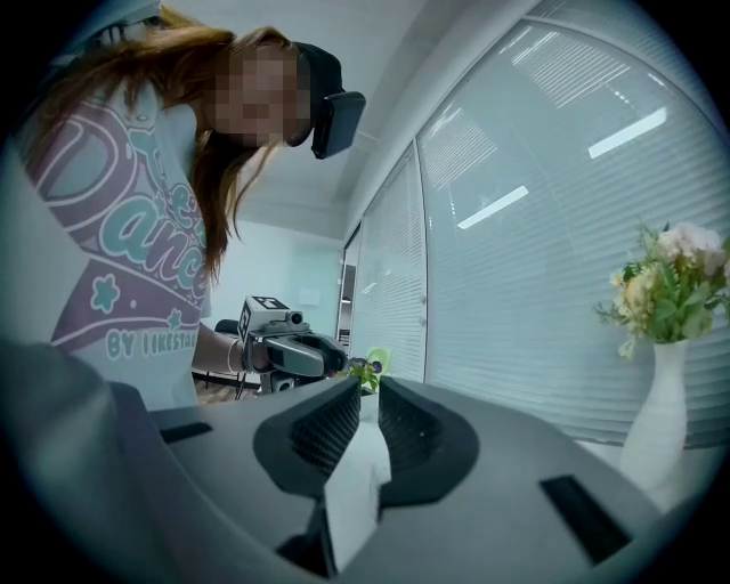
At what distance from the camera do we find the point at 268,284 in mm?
2302

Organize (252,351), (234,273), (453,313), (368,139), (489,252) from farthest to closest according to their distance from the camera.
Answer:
(234,273), (368,139), (453,313), (489,252), (252,351)

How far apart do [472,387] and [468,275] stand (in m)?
0.408

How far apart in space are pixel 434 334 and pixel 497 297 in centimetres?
32.6

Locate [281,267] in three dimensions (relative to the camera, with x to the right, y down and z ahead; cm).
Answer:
(-131.6, -39.0, 239.7)

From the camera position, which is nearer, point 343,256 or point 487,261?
point 487,261

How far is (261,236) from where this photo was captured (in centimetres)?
235.4

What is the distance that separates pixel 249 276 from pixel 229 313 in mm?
601

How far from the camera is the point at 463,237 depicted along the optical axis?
25.07 inches

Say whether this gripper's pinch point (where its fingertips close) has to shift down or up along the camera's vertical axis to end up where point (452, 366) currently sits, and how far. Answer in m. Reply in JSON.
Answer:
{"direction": "down", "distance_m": 0.232}

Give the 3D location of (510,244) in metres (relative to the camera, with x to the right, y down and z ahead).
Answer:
(0.455, -0.158, 0.456)

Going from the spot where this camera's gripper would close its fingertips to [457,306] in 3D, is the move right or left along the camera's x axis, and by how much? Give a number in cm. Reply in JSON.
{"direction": "right", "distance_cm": 36.1}

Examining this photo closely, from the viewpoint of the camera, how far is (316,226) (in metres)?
2.647

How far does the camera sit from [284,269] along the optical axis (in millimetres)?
2405

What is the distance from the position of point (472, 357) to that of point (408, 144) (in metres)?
1.493

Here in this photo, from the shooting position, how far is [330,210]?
2758 mm

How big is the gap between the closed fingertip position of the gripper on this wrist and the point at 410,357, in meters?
0.828

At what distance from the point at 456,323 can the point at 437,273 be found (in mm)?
254

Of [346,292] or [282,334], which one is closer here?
[282,334]

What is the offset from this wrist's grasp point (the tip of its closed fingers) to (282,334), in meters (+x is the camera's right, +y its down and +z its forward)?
(-0.115, 0.005, 0.117)

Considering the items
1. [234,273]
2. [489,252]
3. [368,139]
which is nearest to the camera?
[489,252]

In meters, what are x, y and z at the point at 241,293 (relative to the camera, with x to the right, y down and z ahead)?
(-1.849, 0.002, 2.159)

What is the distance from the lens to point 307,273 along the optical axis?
2.506m

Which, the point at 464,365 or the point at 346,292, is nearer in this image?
the point at 464,365

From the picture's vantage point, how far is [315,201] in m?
2.689

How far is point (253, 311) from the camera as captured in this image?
0.215 meters

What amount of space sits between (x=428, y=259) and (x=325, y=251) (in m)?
2.121
